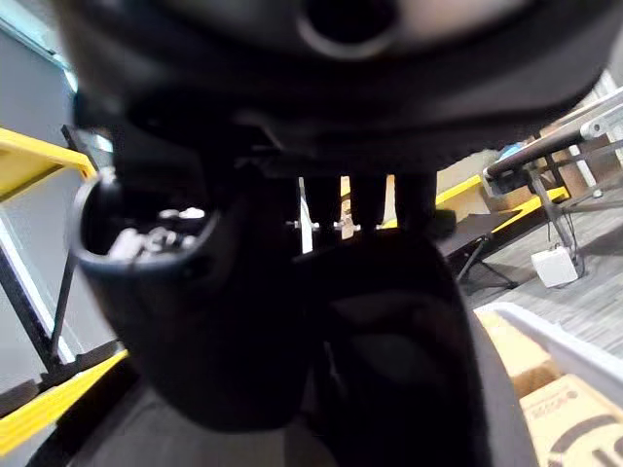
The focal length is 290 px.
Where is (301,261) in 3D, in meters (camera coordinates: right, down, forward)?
(-0.005, 0.007, 0.085)

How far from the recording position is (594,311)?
1171mm

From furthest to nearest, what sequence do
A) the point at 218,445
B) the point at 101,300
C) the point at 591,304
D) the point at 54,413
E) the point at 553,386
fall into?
the point at 591,304 → the point at 54,413 → the point at 553,386 → the point at 218,445 → the point at 101,300

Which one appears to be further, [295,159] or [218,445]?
[218,445]

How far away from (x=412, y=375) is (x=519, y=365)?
0.35 metres

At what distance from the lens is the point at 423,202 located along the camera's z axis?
0.336 feet

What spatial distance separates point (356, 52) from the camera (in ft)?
0.15

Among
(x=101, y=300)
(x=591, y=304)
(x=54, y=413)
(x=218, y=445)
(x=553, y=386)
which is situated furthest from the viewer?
(x=591, y=304)

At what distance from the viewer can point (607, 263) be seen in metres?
1.42

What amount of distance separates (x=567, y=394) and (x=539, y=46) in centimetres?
36.3

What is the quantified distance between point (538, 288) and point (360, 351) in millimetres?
1853

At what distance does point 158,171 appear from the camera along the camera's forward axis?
0.205 ft

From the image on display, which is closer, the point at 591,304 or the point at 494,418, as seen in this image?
the point at 494,418

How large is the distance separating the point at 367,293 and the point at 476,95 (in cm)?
5.5

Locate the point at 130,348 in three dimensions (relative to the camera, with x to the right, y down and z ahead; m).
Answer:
(-0.040, 0.024, 0.063)

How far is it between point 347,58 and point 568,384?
0.39m

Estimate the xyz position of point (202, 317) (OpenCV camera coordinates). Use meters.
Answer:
(-0.024, 0.016, 0.061)

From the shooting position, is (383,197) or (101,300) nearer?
(101,300)

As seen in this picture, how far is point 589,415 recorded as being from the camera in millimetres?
253

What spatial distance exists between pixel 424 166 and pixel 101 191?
7.1 centimetres

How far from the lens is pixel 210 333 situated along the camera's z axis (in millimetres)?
63

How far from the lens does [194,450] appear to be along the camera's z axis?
10.8cm

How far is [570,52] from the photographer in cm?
4.6
